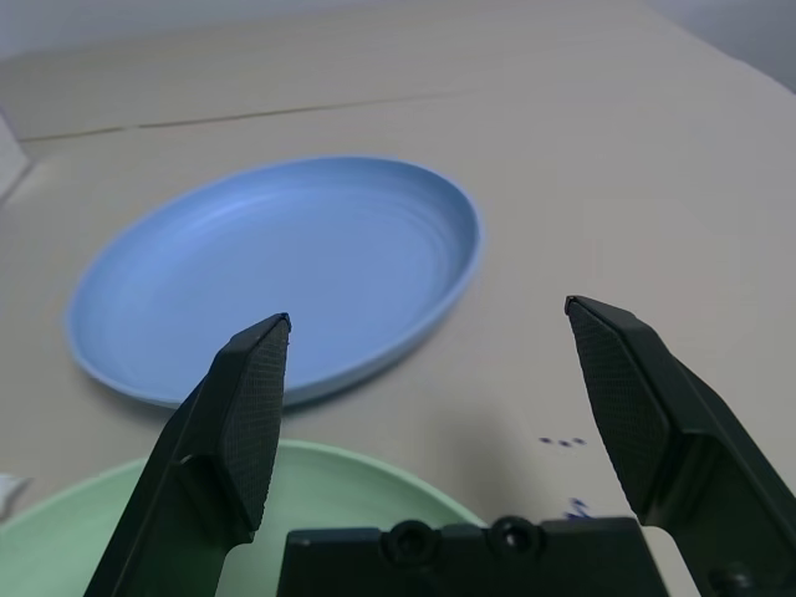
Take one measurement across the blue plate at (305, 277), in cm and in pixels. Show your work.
Real span ≈ 19.1 cm
Endpoints: (70, 345), (480, 228)
Apparent span = √((480 − 70)² + (345 − 228)²) = 426 px
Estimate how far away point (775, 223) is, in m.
0.242
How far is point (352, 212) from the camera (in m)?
0.289
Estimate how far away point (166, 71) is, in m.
0.554
